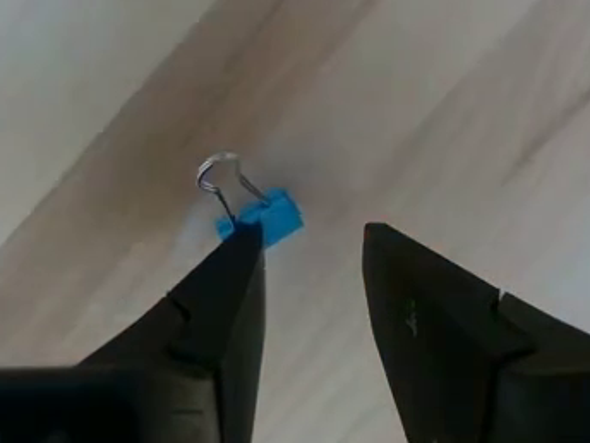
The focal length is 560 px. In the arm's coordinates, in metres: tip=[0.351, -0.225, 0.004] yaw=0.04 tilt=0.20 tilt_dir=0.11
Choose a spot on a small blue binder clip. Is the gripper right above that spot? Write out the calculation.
Small blue binder clip: pixel (258, 215)
Where the gripper would land: (310, 242)
Gap right in the picture ≈ -0.011 m
Gap up in the picture ≈ 0.007 m
Picture right, in the arm's axes = (cos(yaw), sin(yaw)) = (cos(0.04), sin(0.04)) = (0.999, 0.040)
Picture up, in the arm's axes = (-sin(yaw), cos(yaw)) = (-0.040, 0.999)
Move = gap right * picture right + gap up * picture up = -0.011 * (0.999, 0.040) + 0.007 * (-0.040, 0.999) = (-0.011, 0.007) m
Target = tip + move = (0.351, -0.225) + (-0.011, 0.007) = (0.340, -0.218) m
Distance to move = sqrt((-0.011)^2 + 0.007^2) = 0.013 m
Lined up (within 0.02 m)? 0.013 < 0.02, so yes
